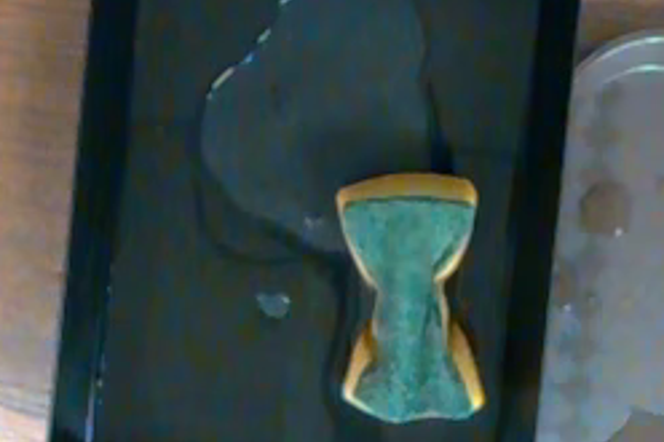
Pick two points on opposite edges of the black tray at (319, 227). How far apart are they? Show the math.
Real size ≈ 19.5 cm
Edges: (75, 203), (549, 250)
Apparent size = sqrt((549 - 75)^2 + (250 - 203)^2) = 476 px
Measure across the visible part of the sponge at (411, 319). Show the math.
Real size ≈ 9.6 cm
Edges: (407, 175), (414, 418)
Apparent size = sqrt((414 - 407)^2 + (418 - 175)^2) = 243 px
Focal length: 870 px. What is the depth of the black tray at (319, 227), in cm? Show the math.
Distance from the camera = focal length * real size / apparent size = 870 * 19.5 / 476 = 35.6 cm
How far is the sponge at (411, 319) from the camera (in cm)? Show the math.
Distance from the camera = focal length * real size / apparent size = 870 * 9.6 / 243 = 34.4 cm
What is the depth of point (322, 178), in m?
0.372
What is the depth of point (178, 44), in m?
0.378
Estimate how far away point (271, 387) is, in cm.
37.2
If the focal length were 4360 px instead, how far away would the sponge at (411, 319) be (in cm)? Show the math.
Distance from the camera = focal length * real size / apparent size = 4360 * 9.6 / 243 = 172.2 cm
